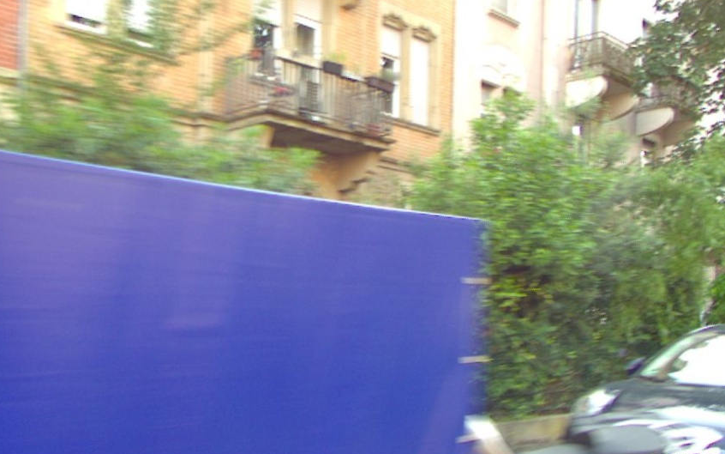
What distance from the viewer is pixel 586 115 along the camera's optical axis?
85.0ft

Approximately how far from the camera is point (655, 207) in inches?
523

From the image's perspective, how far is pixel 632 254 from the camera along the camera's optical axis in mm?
12568

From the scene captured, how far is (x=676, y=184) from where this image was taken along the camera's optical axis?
13.0 metres

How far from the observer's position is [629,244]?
12091 millimetres

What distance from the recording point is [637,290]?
1296 cm

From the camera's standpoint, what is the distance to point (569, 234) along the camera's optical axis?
9.97 meters

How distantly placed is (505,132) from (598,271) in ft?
8.69

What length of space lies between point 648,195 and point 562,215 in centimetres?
380

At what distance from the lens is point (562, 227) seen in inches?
397

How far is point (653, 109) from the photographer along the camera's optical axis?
2758 centimetres

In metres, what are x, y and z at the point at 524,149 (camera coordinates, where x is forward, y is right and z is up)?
(10.36, 1.75, 0.80)

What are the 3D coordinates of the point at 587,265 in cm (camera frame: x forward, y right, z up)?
(1191, 284, -54)

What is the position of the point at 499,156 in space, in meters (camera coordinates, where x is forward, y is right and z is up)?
(10.73, 1.54, 0.76)
